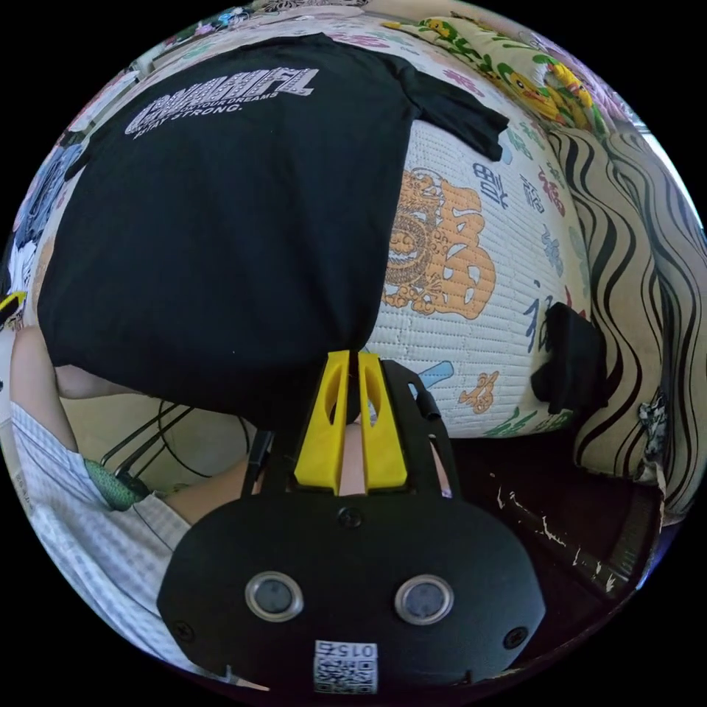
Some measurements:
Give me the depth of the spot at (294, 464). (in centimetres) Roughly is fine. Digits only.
6
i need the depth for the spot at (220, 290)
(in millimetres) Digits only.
144
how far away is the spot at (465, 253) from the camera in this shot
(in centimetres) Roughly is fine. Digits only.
19
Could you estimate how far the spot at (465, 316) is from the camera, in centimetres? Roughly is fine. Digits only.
20
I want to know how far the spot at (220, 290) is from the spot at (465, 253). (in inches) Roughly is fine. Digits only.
10
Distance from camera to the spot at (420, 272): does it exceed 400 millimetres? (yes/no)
no
